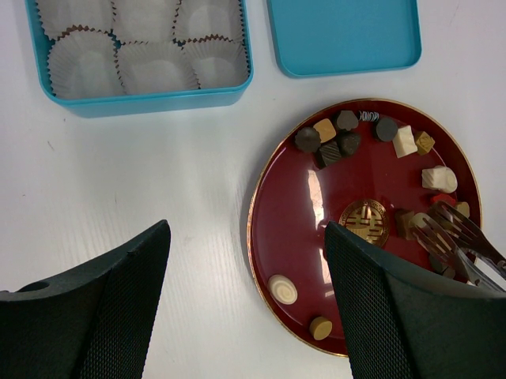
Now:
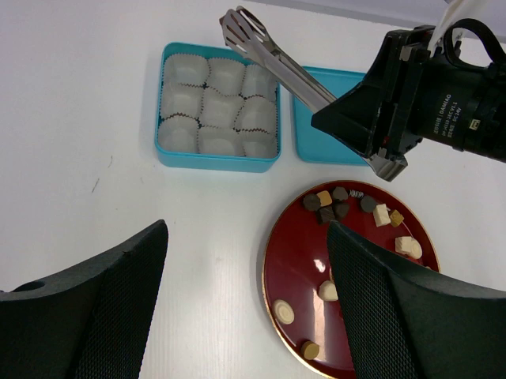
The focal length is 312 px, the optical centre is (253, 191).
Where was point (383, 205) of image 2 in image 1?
[407, 128]
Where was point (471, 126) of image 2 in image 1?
out of view
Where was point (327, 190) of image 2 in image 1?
[329, 118]
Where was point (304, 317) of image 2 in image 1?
[311, 289]
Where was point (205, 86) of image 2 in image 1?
out of view
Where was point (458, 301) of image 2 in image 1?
on the gripper
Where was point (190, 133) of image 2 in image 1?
[108, 58]
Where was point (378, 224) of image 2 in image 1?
[399, 155]
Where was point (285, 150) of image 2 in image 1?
[259, 65]
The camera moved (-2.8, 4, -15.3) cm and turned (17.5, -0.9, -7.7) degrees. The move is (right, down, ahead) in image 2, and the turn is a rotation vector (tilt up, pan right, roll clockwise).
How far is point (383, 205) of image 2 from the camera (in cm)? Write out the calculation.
In image 1: (407, 128)
Lens distortion: small
With the camera's turn undone = (407, 128) rotated by (-17.5, 0.9, 7.7) degrees = (413, 245)
Shift in y = 245 - 205 = 40 px
Pixels from centre = 245 - 191 = 54 px
Depth = (focal length * move down - pixels from centre * move ahead) / shift = (312 * 4 - 54 * (-15.3)) / 40 = (1248 - (-826.2)) / 40 = 2074.2 / 40 = 51.9 cm
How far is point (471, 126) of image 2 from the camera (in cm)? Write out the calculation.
In image 1: out of view, so can't triangulate
Depth by eye ≈ 21.3 cm
